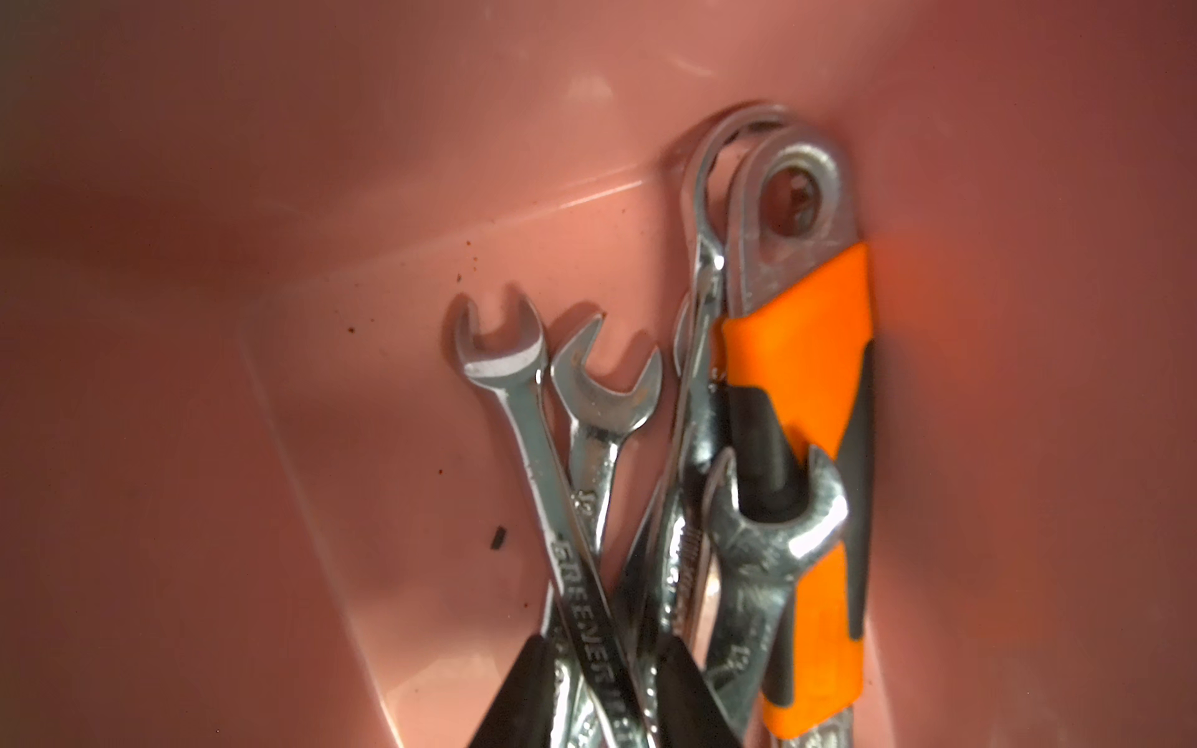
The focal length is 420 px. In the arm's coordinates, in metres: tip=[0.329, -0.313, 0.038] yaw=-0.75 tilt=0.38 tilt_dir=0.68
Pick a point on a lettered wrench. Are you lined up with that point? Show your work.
Lettered wrench: at (538, 453)
Where the gripper would land: (598, 626)
Offset right in the image ~ -0.014 m
Offset up in the image ~ 0.037 m
Image right, in the arm's axes = (cos(yaw), sin(yaw)) = (cos(-0.75), sin(-0.75)) = (0.732, -0.682)
Image up, in the arm's axes = (-sin(yaw), cos(yaw)) = (0.682, 0.732)
Move = offset right * image right + offset up * image up = -0.014 * (0.732, -0.682) + 0.037 * (0.682, 0.732) = (0.015, 0.037) m
Goal = tip + move = (0.329, -0.313) + (0.015, 0.037) = (0.344, -0.276) m
Distance to move = sqrt(0.015**2 + 0.037**2) = 0.040 m
Lined up (within 0.02 m)? 0.040 >= 0.02, so no
